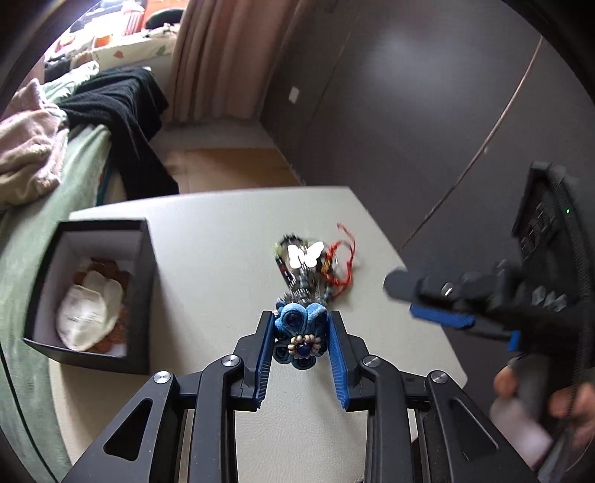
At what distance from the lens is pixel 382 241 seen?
30.4 cm

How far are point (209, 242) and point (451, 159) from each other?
23.10 inches

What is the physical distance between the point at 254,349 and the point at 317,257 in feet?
0.52

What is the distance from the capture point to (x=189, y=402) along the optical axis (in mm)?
61

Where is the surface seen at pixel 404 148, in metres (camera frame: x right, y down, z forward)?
(0.312, -0.325, 0.572)

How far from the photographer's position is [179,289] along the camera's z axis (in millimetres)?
183

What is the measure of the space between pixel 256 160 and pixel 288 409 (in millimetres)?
1164

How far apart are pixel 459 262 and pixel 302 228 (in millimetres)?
468

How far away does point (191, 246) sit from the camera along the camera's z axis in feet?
0.70

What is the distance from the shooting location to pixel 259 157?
113.3 centimetres

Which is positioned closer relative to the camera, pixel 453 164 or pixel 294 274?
pixel 294 274

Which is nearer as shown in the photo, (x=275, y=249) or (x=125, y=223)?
(x=125, y=223)

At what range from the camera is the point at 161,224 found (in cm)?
21.4

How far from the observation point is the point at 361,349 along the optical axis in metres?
0.09

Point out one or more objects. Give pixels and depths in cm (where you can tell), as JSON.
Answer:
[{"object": "black box", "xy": [93, 293]}, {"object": "white table", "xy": [208, 237], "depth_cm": 22.6}, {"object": "blue flower bracelet", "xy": [299, 327]}, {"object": "dark wall", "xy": [409, 111], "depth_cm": 51.6}]

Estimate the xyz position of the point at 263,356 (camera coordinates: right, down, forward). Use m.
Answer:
(-0.014, 0.039, 0.083)

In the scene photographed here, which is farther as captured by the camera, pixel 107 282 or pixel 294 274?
pixel 294 274

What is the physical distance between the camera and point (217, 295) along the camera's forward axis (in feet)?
0.63
